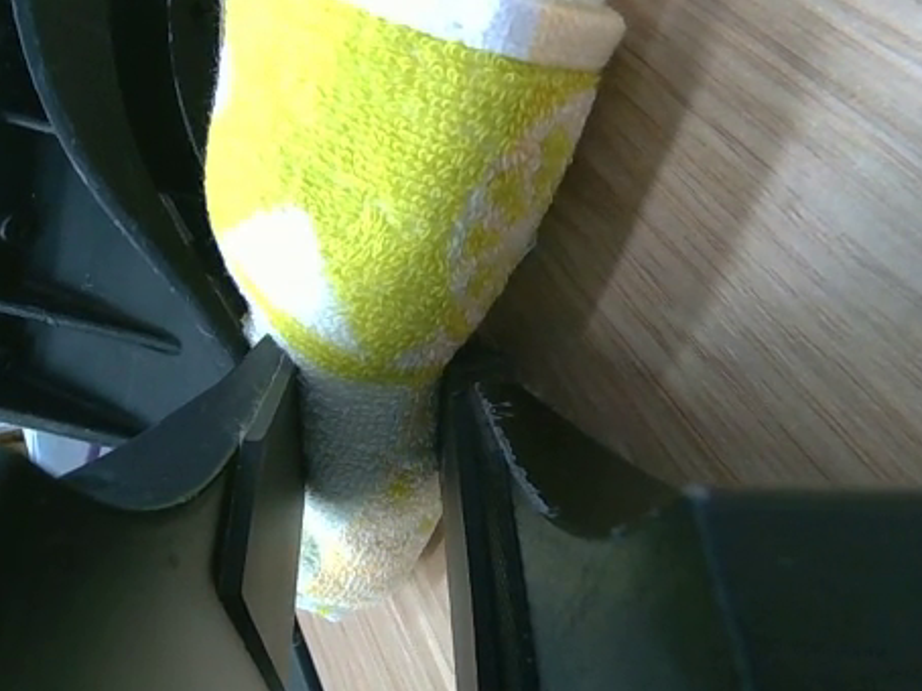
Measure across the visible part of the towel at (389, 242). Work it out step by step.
Physical size ≈ 4.7 cm
Edge pixels: (205, 172), (501, 285)
Size in the image = √((501 − 205)² + (285 − 172)²) = 317 px
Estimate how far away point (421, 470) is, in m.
0.14
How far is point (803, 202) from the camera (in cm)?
9.3
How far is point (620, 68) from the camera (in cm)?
11.7
